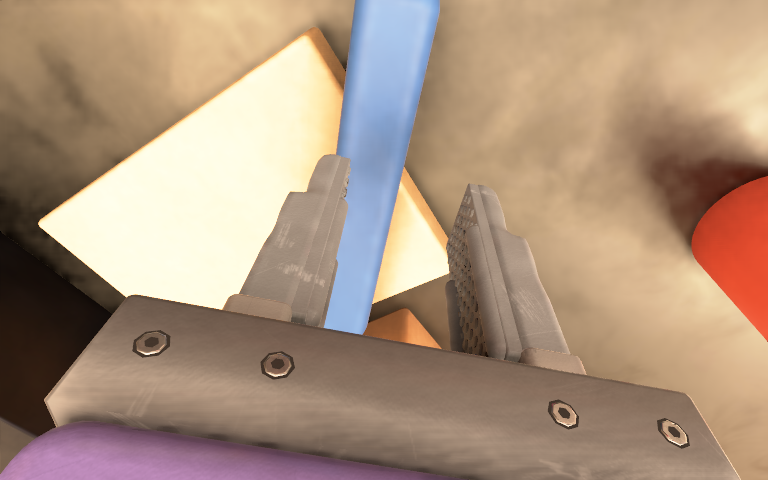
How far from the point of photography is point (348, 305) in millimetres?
223

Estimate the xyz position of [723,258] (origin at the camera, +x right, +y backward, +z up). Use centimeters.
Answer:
(17.4, -21.5, -0.9)

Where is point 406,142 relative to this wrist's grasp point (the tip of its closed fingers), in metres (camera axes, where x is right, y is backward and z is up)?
(0.003, -0.019, 0.027)

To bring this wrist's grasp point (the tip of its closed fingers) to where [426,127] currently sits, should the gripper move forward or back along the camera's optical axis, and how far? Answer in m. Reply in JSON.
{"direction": "forward", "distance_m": 0.060}

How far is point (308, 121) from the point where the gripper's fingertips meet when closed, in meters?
0.067

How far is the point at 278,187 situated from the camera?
0.209 meters

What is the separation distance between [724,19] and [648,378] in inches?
9.60

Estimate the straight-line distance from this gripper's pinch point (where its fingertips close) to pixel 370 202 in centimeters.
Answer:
3.5

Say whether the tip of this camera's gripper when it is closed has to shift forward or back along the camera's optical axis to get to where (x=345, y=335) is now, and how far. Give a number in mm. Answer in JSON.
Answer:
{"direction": "back", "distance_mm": 86}

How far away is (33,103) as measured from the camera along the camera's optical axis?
0.218 metres

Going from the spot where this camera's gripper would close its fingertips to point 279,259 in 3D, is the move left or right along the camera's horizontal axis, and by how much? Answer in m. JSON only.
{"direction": "left", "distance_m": 0.029}

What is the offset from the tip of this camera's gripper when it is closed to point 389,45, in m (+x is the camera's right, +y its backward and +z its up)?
(-0.004, 0.005, 0.055)

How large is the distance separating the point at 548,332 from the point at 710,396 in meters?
0.328

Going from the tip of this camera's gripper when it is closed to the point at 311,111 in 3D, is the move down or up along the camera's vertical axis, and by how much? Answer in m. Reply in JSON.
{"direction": "up", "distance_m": 0.044}

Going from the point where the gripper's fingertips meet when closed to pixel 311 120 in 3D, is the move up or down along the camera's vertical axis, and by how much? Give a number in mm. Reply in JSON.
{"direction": "up", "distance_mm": 40}

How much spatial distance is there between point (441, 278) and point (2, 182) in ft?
0.881

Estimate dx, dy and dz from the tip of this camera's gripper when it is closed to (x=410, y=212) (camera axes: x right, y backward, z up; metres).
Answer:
(0.007, -0.060, 0.001)

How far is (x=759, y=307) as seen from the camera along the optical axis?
19.3cm

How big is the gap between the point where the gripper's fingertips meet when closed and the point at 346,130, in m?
0.041

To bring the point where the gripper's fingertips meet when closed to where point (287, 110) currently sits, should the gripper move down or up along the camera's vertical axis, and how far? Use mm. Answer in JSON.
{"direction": "up", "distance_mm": 44}
